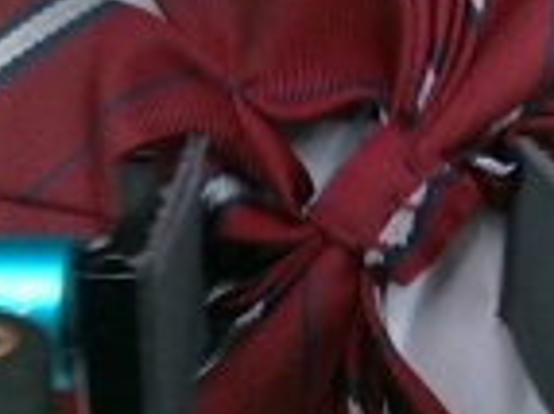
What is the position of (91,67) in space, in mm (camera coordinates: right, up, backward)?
(-26, 19, -115)

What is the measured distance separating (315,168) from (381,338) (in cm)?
2.5

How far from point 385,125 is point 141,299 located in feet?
0.144

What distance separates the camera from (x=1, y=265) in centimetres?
7.2

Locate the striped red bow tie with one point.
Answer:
[366, 67]

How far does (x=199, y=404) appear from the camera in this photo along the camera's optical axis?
0.287 feet

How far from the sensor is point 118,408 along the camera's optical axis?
7.0 centimetres

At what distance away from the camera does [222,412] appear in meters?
0.088

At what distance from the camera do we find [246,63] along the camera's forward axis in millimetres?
111

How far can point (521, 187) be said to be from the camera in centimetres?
9.4

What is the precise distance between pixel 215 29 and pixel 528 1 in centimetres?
4.1

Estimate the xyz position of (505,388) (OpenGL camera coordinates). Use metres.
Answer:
(0.030, -0.024, -0.111)

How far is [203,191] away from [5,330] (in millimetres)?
31

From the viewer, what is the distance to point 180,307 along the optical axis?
7.8cm

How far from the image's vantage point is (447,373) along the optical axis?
0.366ft
